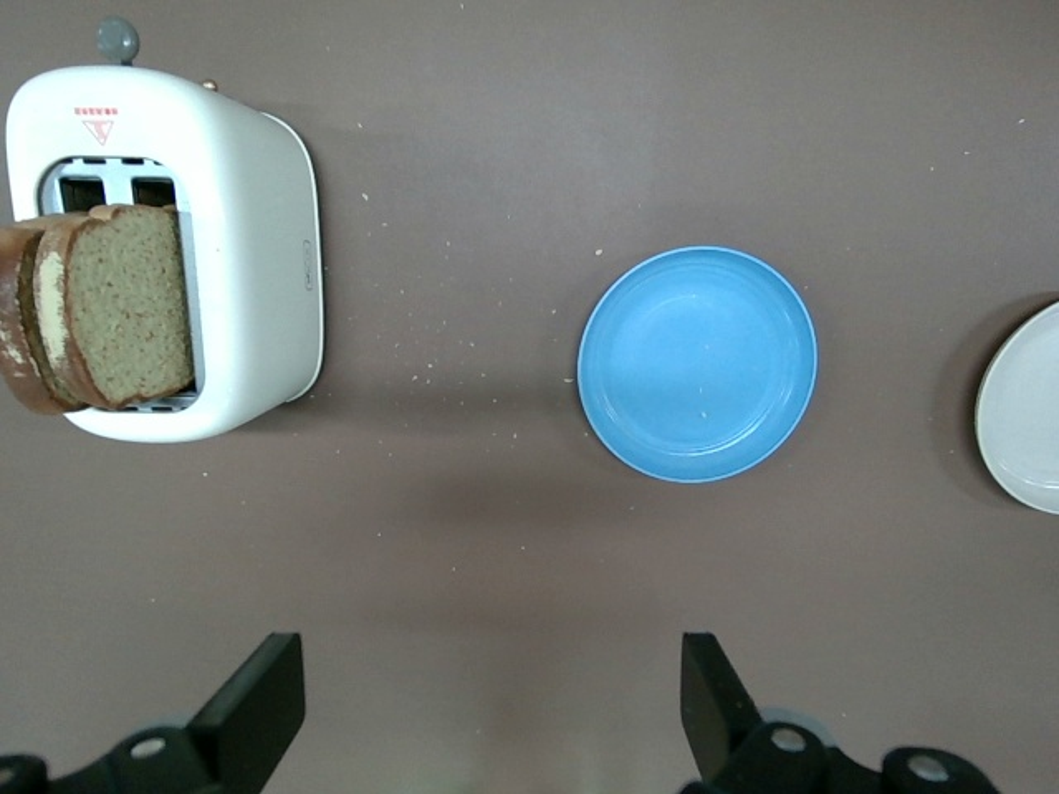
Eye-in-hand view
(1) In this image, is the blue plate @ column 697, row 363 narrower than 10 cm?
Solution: Nope.
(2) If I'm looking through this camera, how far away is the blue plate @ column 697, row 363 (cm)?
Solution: 54.7 cm.
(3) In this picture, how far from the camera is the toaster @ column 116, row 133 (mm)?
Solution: 360 mm.
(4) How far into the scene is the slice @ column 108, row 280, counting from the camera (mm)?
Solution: 335 mm.
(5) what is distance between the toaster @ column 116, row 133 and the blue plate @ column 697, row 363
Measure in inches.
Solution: 17.2 in.
